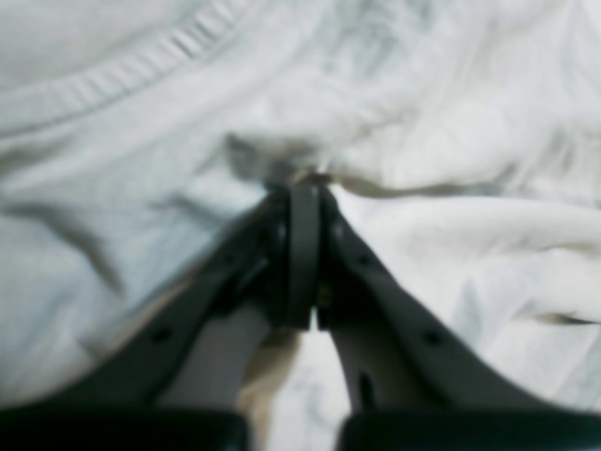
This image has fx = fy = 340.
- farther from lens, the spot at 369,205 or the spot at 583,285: the spot at 583,285
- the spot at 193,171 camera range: 9.8 cm
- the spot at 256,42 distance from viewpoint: 10.2 cm
